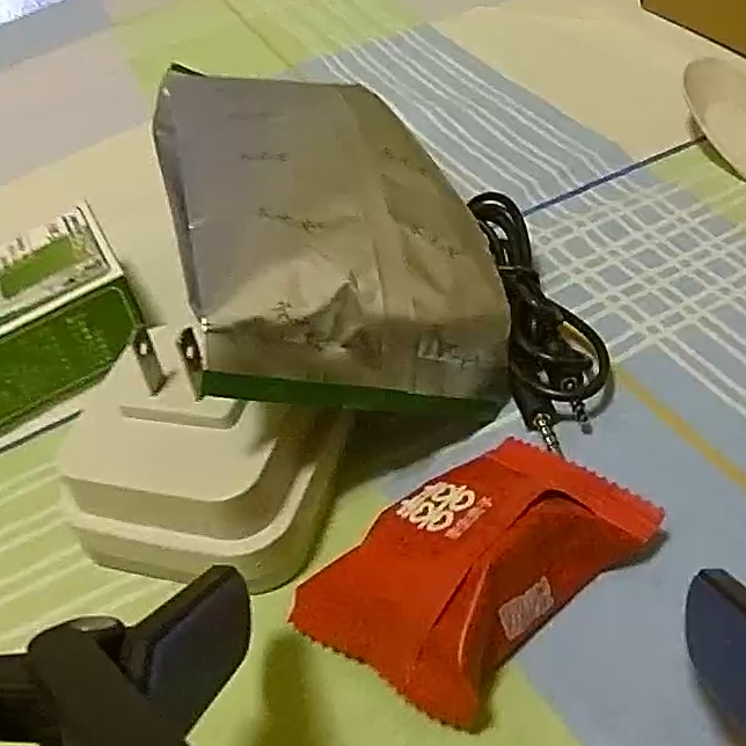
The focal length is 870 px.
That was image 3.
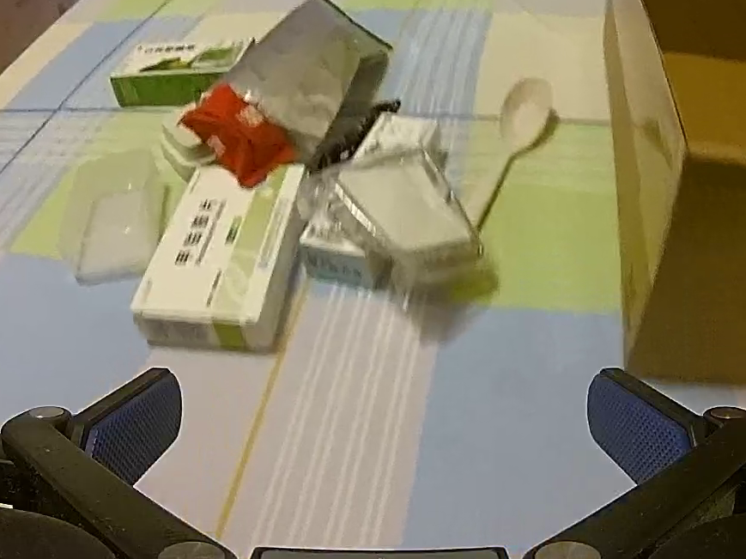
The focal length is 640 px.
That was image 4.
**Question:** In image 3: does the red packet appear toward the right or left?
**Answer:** right

